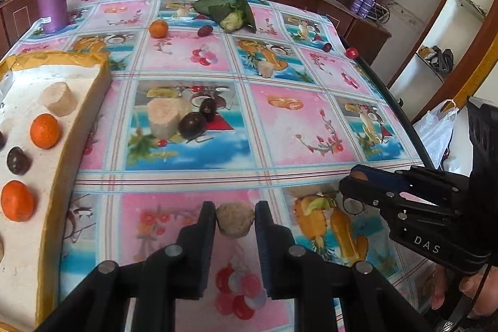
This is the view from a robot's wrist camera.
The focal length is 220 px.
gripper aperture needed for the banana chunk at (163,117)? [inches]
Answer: 1.1in
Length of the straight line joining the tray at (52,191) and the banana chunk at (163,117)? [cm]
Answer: 11.3cm
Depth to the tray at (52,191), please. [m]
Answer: 0.117m
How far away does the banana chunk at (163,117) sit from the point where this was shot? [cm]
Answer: 18.7cm
